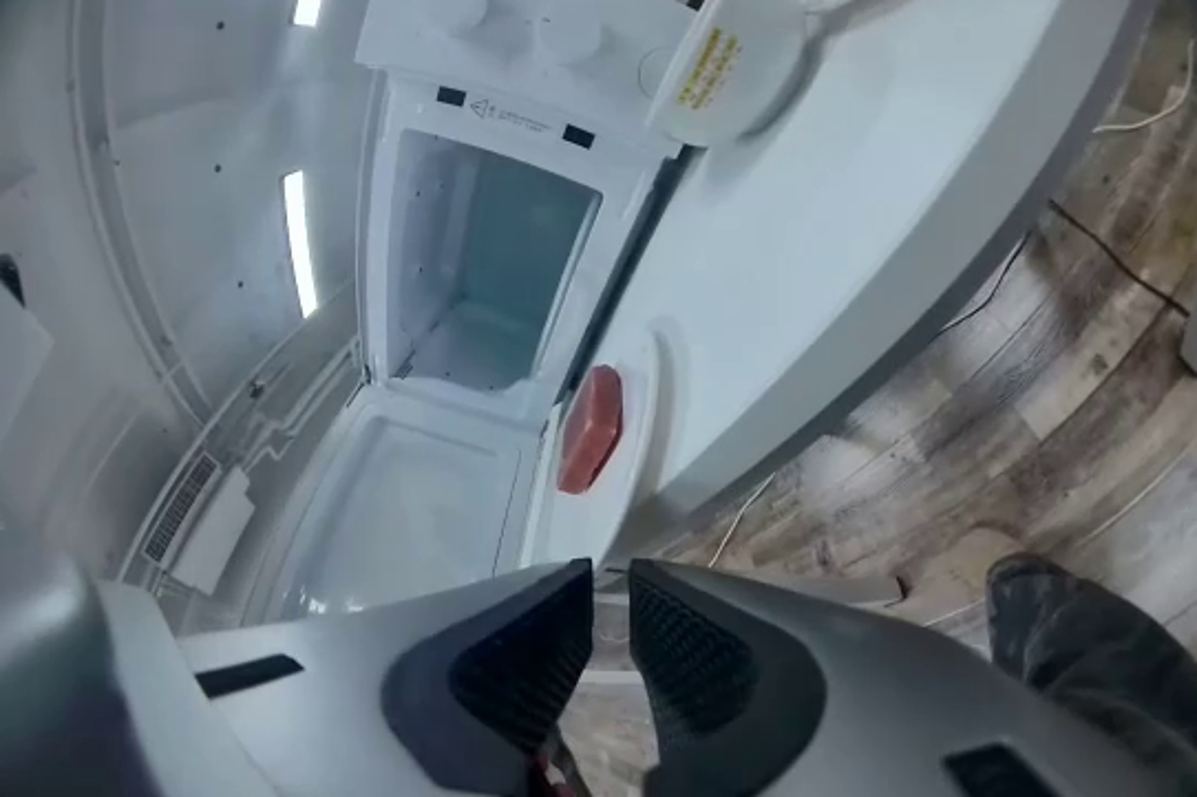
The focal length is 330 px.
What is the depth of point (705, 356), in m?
0.12
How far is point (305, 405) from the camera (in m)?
2.56
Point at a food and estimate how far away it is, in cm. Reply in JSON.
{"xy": [588, 431], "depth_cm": 16.4}
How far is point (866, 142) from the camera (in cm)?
6.1
